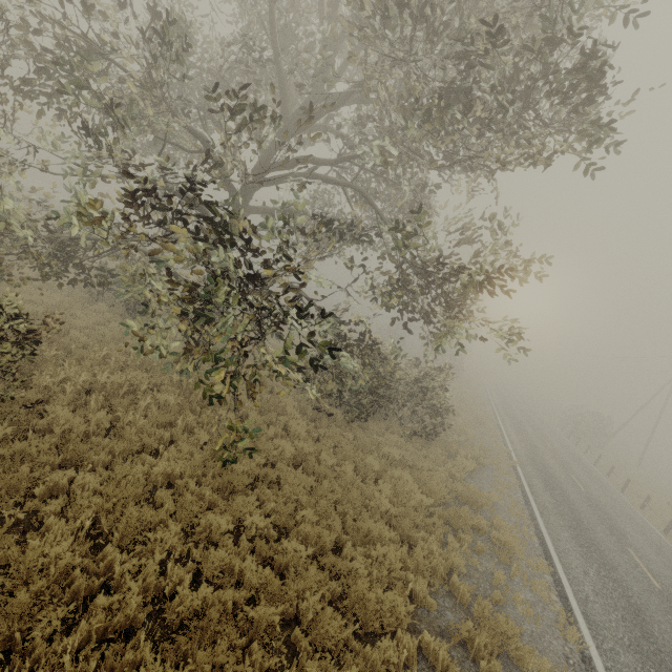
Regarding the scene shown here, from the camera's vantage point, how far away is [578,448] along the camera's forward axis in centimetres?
3095

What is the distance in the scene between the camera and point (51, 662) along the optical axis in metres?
3.69

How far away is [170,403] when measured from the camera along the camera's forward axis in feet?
29.5

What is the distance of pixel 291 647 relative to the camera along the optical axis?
501cm

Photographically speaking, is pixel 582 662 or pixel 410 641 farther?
pixel 582 662

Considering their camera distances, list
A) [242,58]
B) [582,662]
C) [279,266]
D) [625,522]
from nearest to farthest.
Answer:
[279,266], [582,662], [242,58], [625,522]

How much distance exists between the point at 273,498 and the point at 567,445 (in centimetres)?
3088

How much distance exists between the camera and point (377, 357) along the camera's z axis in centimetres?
1156

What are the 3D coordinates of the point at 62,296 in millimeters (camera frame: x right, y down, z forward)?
(-9940, -1431, 12211)

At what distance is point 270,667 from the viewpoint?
464 cm

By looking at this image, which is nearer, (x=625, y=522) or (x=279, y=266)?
(x=279, y=266)

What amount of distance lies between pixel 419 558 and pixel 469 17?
10787 millimetres

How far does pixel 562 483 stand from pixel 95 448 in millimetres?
20383

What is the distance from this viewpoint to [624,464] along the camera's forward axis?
109 ft

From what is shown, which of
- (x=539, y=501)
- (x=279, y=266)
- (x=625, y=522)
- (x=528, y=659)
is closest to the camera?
(x=279, y=266)

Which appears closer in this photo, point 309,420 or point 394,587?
point 394,587

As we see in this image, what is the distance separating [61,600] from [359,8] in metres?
10.0

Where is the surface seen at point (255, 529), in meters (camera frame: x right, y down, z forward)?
(-1.56, 3.76, 6.52)

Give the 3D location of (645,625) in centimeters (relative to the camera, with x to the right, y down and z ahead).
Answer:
(793, 742, 862)

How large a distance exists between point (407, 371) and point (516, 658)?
9.78m

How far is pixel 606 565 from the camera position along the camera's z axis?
10.9 metres

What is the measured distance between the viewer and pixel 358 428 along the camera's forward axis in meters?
12.6

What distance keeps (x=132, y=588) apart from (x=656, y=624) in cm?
1273
